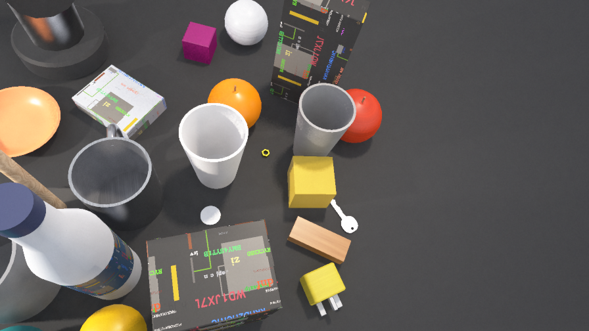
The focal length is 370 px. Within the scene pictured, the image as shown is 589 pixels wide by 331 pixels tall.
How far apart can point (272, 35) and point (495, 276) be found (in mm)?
491

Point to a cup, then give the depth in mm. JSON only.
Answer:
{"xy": [213, 142], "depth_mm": 478}

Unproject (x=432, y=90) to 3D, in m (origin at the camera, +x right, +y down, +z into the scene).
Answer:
(0.232, -0.125, 0.619)

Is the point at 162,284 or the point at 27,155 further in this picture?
the point at 27,155

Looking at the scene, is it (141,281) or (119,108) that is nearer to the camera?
(141,281)

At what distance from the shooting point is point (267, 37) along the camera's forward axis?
612 mm

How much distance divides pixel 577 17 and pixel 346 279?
29.85 inches

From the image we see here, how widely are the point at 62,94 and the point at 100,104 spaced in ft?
0.246

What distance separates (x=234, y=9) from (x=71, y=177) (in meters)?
0.327

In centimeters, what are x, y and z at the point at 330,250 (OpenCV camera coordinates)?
(4.5, 10.5, 45.6)

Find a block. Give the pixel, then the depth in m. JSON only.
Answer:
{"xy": [319, 240], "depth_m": 0.459}

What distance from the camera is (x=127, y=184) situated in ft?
1.525

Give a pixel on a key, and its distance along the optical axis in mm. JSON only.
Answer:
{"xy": [346, 220], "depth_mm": 492}

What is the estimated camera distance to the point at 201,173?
1.432ft

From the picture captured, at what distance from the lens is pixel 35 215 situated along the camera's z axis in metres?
0.224

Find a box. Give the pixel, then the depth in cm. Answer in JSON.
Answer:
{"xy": [212, 278], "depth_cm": 27.0}

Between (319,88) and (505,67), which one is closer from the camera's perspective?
(319,88)

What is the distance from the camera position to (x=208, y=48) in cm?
53.7

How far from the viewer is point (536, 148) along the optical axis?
1.973 feet

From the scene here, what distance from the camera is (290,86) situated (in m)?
0.532

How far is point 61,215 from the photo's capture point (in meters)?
0.261
